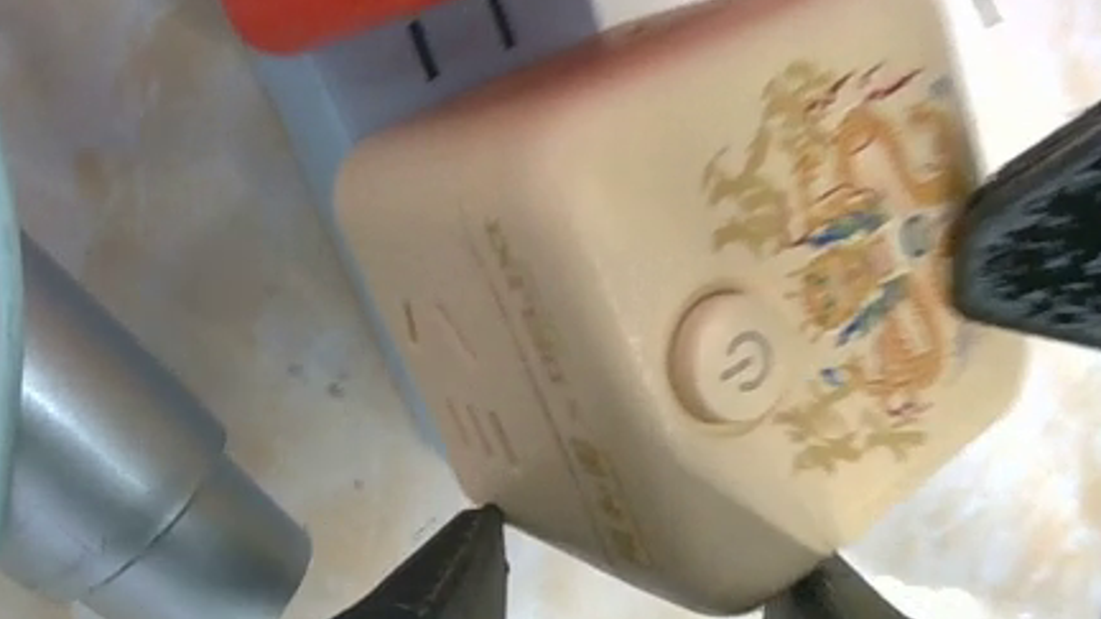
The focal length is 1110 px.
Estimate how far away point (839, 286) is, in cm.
11.2
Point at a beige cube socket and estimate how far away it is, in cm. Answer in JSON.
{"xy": [651, 230], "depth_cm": 10.1}
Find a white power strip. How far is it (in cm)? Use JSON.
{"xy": [358, 85], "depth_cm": 13.4}
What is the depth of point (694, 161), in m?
0.102
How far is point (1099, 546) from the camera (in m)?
0.298
